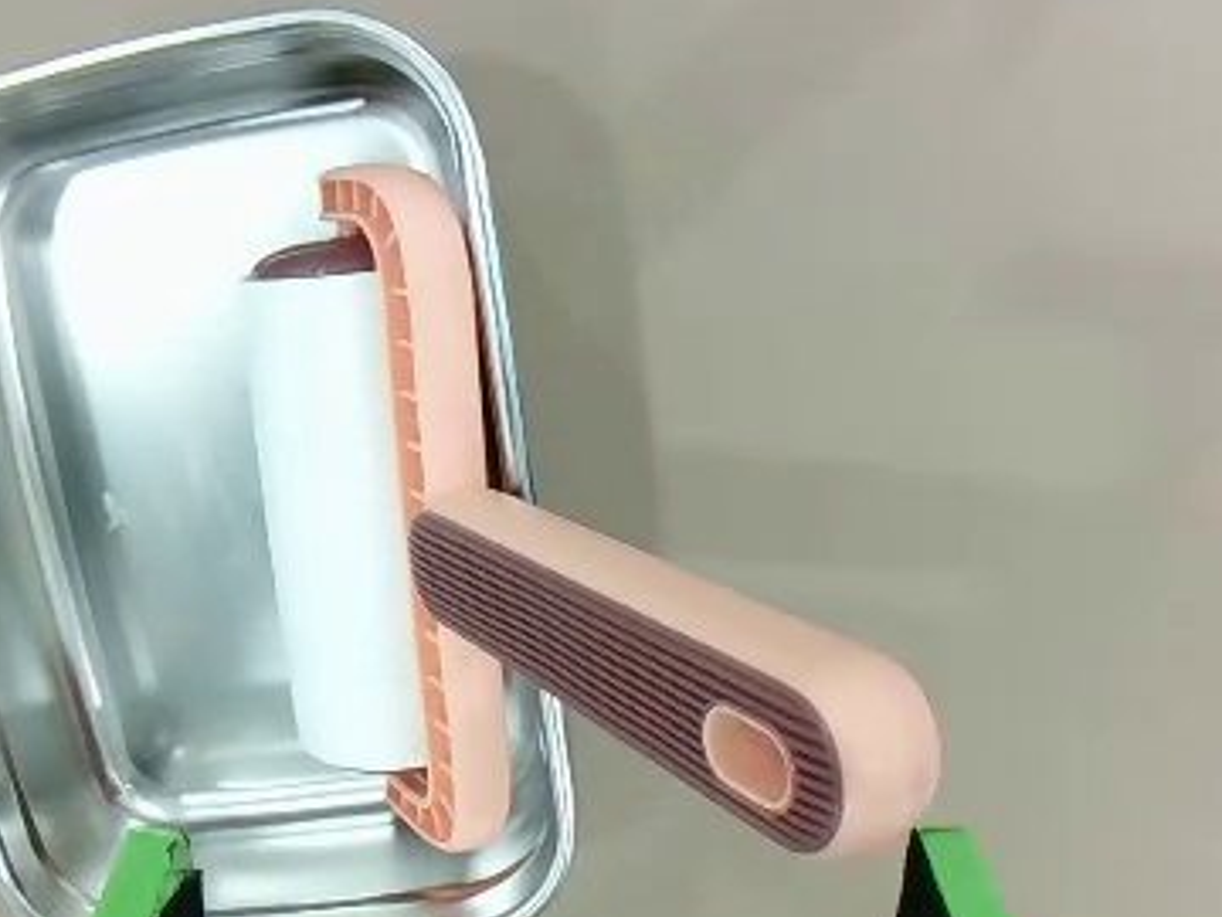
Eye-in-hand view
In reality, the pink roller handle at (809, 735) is 2.3 centimetres wide.
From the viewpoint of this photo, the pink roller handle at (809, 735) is 13.5 centimetres away.
